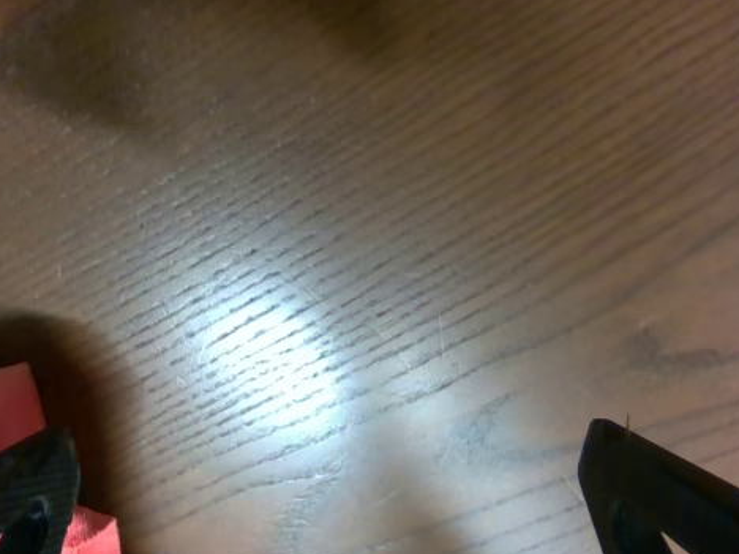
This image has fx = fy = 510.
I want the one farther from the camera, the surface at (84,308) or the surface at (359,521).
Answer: surface at (359,521)
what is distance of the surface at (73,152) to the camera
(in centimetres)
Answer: 14.1
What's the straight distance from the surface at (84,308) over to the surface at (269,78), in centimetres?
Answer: 9.5
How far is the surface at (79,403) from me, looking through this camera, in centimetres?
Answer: 17.4
